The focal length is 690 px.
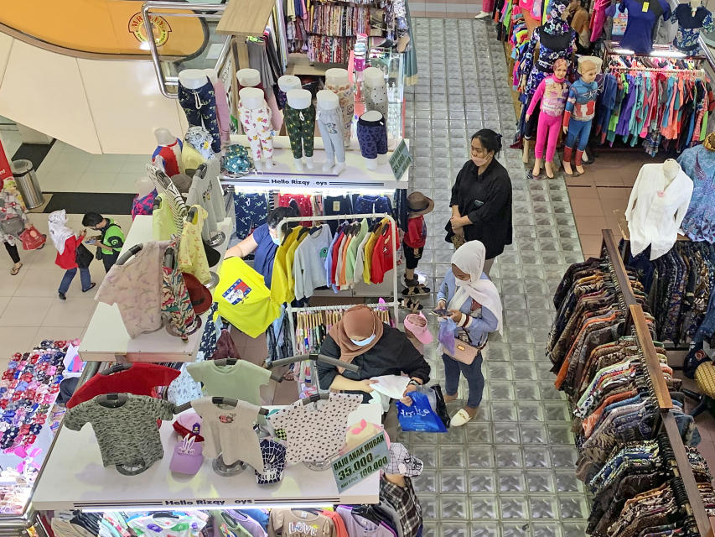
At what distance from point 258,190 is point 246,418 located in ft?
8.36

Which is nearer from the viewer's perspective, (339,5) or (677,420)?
(677,420)

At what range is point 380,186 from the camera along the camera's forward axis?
197 inches

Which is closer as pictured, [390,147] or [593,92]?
[390,147]

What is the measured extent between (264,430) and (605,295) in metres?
3.04

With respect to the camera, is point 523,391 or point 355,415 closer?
point 355,415

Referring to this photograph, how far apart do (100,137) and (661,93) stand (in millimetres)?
6773

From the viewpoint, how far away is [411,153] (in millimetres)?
8908

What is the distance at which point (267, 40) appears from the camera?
7985 mm

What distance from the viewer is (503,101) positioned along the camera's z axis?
1005 cm

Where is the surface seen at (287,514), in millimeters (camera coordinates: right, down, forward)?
(-344, 1203, 3351)

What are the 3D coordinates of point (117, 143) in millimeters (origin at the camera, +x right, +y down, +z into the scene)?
(-3011, -1563, 8600)

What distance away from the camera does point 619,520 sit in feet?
13.4

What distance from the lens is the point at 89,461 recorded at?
318 centimetres

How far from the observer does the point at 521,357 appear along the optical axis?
20.6 feet

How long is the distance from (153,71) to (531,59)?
470 centimetres

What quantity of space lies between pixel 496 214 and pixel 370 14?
4.33 metres

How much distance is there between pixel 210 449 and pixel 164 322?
777 millimetres

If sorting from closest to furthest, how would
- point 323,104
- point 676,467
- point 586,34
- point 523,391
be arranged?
point 676,467, point 323,104, point 523,391, point 586,34

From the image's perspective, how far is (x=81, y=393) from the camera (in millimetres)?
3244

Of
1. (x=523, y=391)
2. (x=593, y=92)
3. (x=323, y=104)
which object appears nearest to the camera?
(x=323, y=104)

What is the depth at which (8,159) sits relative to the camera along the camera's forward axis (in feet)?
34.1

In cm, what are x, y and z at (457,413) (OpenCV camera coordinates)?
(83, 120, 569)
